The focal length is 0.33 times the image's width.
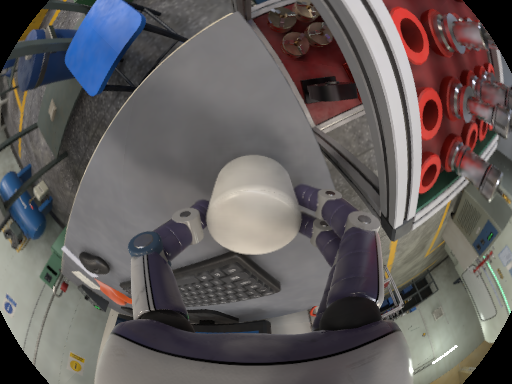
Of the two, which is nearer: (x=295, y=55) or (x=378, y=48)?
(x=378, y=48)

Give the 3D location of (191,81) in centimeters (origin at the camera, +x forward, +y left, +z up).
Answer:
(10.4, 4.9, 8.4)

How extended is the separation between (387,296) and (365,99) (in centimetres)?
599.8

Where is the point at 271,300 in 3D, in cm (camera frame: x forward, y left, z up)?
(34.0, -3.6, -25.4)

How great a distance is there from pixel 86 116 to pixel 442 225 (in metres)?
4.387

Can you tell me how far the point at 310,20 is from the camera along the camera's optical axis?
307mm

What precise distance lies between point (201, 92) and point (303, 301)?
467mm

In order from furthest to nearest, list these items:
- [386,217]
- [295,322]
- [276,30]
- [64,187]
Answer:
[64,187] > [295,322] > [276,30] > [386,217]

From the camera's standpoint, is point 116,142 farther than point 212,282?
No

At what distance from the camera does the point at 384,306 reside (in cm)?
323.0

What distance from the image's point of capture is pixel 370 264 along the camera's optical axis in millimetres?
44

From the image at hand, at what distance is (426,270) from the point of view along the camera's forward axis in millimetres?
2802

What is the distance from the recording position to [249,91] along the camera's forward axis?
0.112m

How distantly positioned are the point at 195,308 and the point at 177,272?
0.265m

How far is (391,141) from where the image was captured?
10.7 centimetres

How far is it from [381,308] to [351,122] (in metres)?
5.624

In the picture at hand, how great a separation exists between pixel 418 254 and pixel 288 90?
3.617 metres

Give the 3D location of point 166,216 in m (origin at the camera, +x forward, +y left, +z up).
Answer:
(0.181, 0.106, -0.029)

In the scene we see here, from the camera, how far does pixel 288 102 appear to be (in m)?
0.117

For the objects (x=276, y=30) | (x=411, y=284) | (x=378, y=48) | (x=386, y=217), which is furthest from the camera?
(x=411, y=284)

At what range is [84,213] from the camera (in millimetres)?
180

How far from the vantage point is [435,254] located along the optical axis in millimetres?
2195

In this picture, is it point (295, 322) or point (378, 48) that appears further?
point (295, 322)
